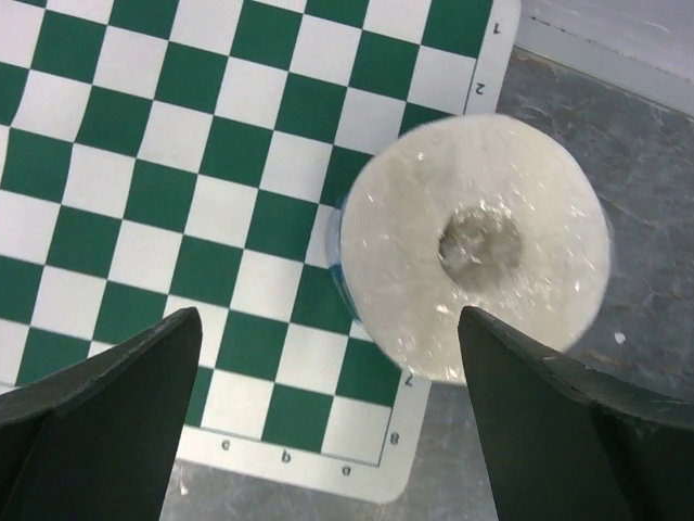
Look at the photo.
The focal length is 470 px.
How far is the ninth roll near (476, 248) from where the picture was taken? 18.7 cm.
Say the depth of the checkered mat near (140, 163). 27.5 cm.
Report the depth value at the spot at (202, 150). 27.8 cm.
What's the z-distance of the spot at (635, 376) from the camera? 30.1 cm.
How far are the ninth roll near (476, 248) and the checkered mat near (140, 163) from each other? 20.2 cm.
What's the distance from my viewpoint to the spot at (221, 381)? 27.9 cm.
